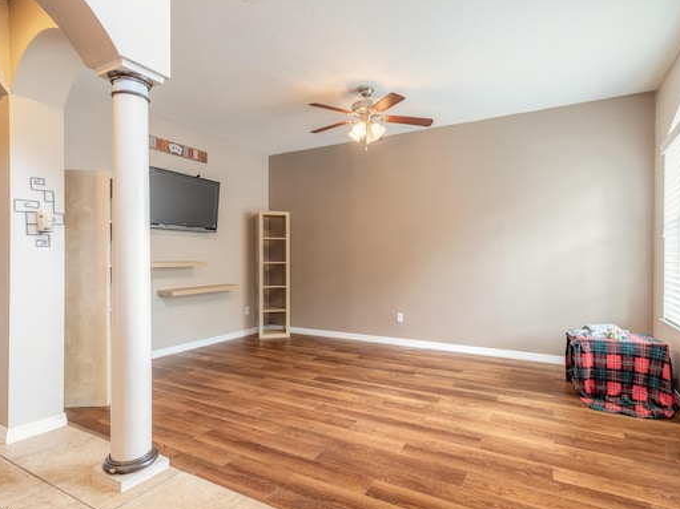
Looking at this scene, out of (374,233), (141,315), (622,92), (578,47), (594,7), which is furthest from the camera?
(374,233)

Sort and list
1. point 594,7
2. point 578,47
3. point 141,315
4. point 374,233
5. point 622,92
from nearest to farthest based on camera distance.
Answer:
point 141,315
point 594,7
point 578,47
point 622,92
point 374,233

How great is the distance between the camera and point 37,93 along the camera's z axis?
238cm

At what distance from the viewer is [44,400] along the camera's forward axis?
245 centimetres

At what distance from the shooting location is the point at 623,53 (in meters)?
2.90

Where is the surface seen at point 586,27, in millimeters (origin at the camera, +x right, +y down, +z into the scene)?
(1713, -1580, 2555)

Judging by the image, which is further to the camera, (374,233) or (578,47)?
(374,233)

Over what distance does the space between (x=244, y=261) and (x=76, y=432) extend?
10.7 feet

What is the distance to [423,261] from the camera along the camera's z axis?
475 centimetres

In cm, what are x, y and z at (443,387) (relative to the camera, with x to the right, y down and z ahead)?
(94, 121, 331)

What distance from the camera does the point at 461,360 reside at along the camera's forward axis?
4147mm

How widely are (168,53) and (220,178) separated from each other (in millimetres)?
3188

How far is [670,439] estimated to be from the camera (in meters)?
2.33

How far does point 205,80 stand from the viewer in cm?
341

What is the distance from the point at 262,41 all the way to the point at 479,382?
3440 millimetres

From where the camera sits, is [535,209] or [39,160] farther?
[535,209]

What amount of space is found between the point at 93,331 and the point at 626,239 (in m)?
5.00

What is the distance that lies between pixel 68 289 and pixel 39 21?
5.99ft

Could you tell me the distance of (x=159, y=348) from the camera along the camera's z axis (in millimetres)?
4317

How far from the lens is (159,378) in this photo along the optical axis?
358 centimetres

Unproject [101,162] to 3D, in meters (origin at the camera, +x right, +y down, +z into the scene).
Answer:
(-2.46, -0.95, 3.87)

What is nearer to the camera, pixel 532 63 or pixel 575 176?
pixel 532 63

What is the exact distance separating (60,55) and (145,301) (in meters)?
1.64
